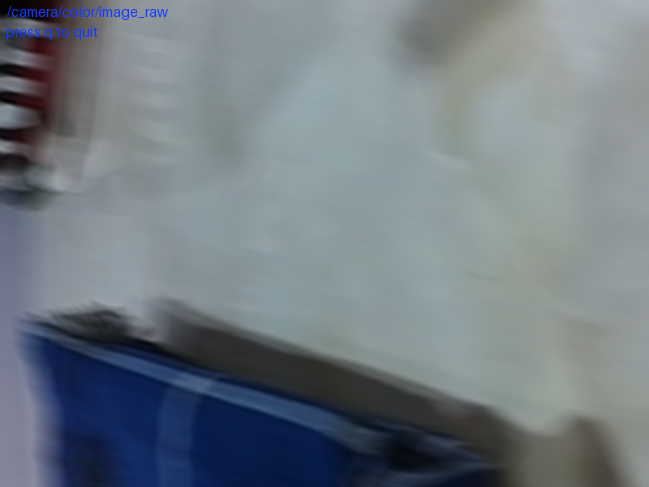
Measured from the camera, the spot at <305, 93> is 15.6 centimetres away.
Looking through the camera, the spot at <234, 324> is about 18.6 centimetres away.
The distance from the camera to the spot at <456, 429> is 11.1 centimetres.
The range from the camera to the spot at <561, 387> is 9.2 centimetres.
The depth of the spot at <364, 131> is 13.6 centimetres.
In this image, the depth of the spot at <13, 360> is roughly 54.6 centimetres.
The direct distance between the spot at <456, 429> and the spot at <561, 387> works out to 2.4 centimetres.
